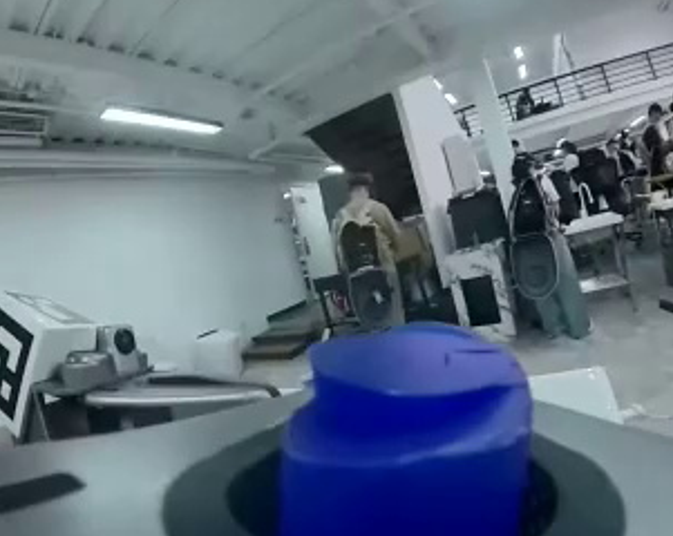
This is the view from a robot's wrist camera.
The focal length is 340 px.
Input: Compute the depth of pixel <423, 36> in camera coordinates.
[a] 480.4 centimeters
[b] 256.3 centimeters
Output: [b] 256.3 centimeters
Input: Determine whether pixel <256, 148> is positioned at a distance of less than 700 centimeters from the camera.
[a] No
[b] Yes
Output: [b] Yes
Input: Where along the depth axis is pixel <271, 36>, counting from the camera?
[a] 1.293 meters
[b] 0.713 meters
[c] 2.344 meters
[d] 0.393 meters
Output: [c] 2.344 meters
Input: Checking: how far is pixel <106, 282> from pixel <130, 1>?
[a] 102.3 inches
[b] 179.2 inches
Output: [a] 102.3 inches
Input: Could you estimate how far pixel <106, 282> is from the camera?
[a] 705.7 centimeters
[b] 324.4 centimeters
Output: [b] 324.4 centimeters
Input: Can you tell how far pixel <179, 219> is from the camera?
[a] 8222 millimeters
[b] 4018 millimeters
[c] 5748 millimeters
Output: [b] 4018 millimeters
